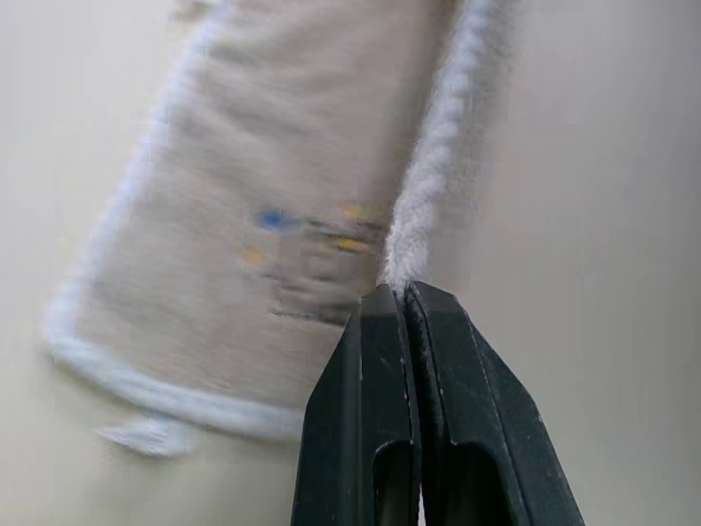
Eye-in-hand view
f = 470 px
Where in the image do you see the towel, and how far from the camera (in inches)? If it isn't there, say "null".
320,127, 8.2 in
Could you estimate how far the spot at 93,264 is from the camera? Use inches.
7.6 in
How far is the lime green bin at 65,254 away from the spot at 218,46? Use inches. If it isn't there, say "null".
null
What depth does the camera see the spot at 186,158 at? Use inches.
8.2 in
